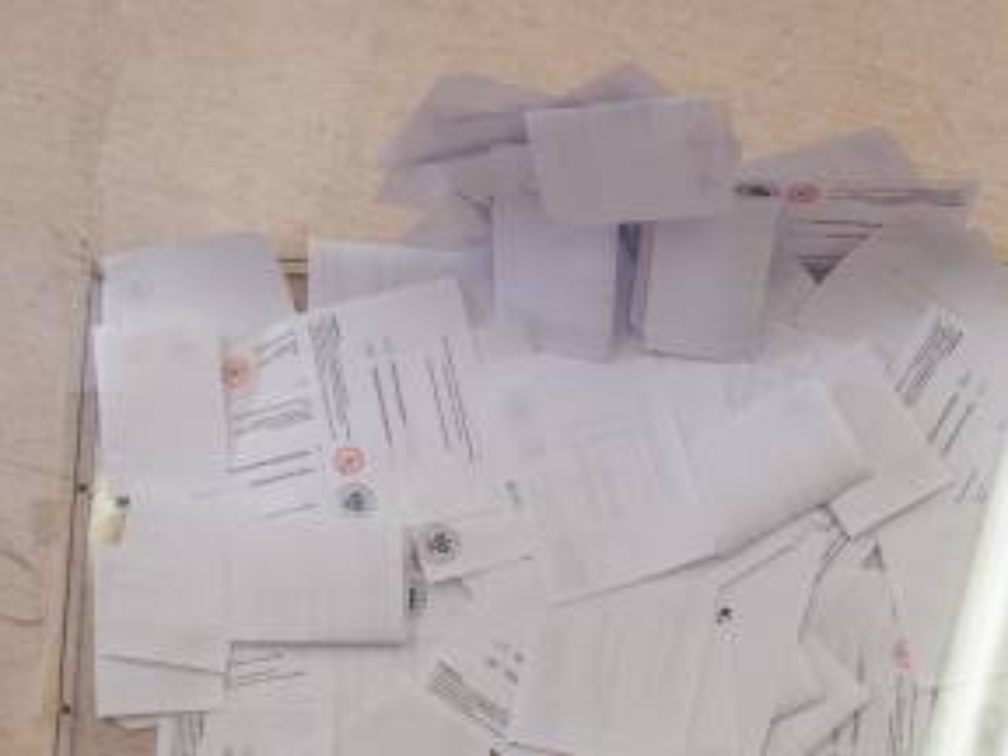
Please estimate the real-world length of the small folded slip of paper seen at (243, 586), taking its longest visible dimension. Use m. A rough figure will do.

0.2 m

